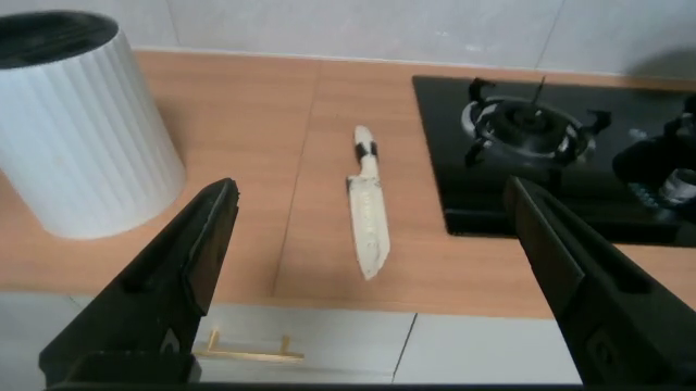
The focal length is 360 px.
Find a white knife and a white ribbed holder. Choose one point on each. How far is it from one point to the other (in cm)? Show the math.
White knife: at (371, 232), depth: about 42.3 cm
White ribbed holder: at (92, 167), depth: about 35.2 cm
Offset across the image: about 29.0 cm
Depth offset = 42.3 - 35.2 = 7.1 cm
Total distance = sqrt(offset across the image^2 + depth offset^2) = sqrt(29.0^2 + 7.1^2) = 29.9 cm
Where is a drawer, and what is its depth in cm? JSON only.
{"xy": [332, 330], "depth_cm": 40.9}
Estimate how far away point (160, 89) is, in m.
0.658
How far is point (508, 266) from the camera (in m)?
0.415
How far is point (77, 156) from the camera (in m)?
0.339
